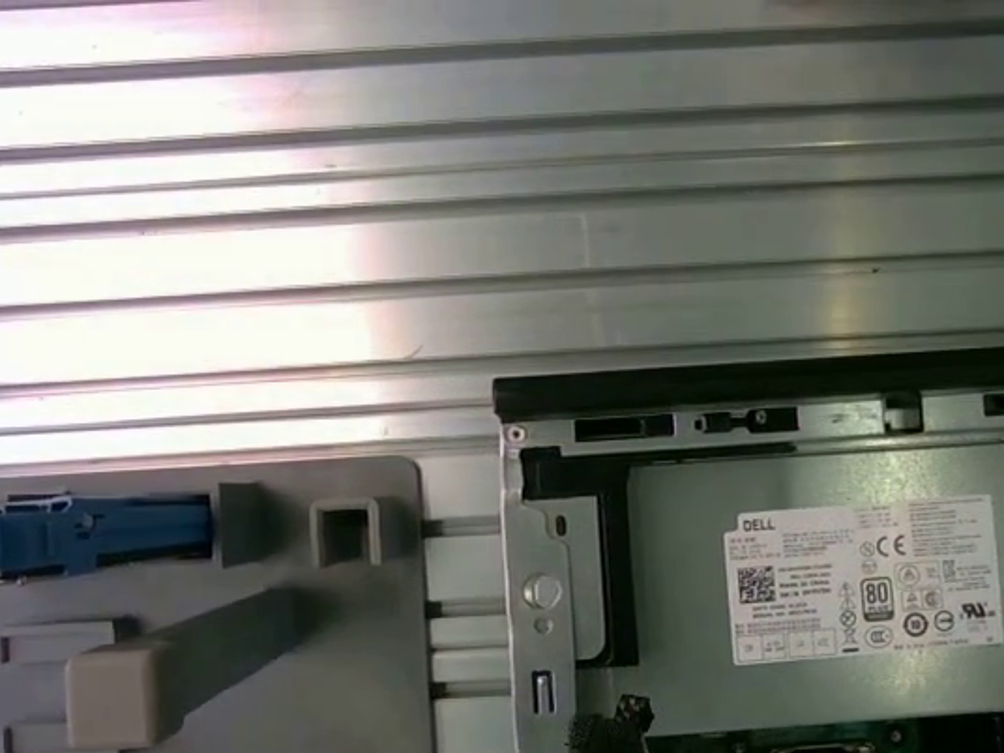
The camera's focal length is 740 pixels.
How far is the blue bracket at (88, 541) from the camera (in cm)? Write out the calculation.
True span ≈ 2.3 cm
Edge pixels: (86, 498), (90, 569)
Apparent span = √((90 − 86)² + (569 − 498)²) = 71 px
Distance from the camera = focal length × true span / apparent span = 740 × 2.3 / 71 = 24.0 cm
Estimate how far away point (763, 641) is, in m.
0.207
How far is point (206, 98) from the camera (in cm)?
37.0
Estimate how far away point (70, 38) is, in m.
0.371
